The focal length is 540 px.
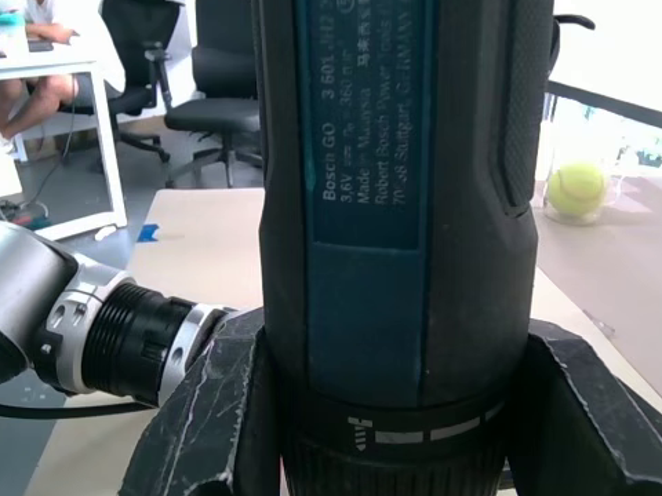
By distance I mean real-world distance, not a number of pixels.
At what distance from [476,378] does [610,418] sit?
0.016m

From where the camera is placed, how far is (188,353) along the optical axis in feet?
0.822

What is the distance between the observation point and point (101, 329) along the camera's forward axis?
0.257 m

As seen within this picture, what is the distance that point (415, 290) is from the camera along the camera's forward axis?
0.063 m

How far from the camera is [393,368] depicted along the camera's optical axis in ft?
0.220

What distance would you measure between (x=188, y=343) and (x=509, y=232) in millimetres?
212

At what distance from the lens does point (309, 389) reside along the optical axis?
0.073 m

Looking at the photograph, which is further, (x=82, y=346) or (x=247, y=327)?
(x=82, y=346)

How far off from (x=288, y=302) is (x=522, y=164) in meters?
0.034

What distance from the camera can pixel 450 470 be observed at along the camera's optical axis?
2.91 inches

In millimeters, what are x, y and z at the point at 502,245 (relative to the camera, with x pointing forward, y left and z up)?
(64, -21, 0)

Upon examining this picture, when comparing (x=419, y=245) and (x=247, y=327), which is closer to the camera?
(x=419, y=245)

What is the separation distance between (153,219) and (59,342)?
337mm

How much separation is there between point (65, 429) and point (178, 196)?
0.369m

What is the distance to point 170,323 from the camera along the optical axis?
0.259m

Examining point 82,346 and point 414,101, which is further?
point 82,346

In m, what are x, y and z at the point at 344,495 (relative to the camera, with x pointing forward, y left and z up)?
(0.078, -0.002, -0.036)

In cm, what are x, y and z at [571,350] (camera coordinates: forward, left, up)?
(7.2, -3.3, -1.4)

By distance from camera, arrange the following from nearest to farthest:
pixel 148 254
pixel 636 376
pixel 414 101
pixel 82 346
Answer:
pixel 414 101 < pixel 82 346 < pixel 636 376 < pixel 148 254

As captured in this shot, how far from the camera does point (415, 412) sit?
0.069 m

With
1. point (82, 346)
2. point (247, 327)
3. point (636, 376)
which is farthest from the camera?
point (636, 376)

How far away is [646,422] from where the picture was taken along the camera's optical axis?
2.37 inches
